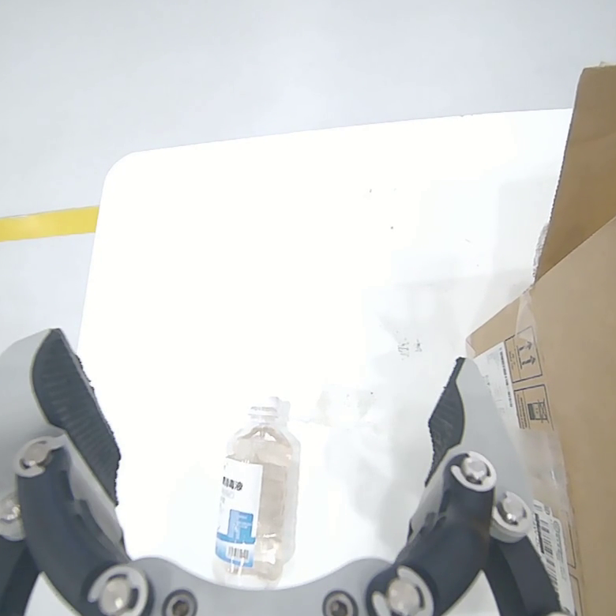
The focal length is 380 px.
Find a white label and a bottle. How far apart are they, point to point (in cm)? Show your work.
White label: pixel (240, 479), depth ≈ 35.3 cm
Bottle: pixel (254, 543), depth ≈ 33.8 cm
Gap in the image plane ≈ 5.5 cm
Depth gap = 35.3 - 33.8 = 1.5 cm
Straight-line distance = √(gap in the image plane² + depth gap²) = √(5.5² + 1.5²) = 5.7 cm
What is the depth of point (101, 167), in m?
1.331
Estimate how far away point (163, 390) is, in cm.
45.3
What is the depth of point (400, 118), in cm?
112.6
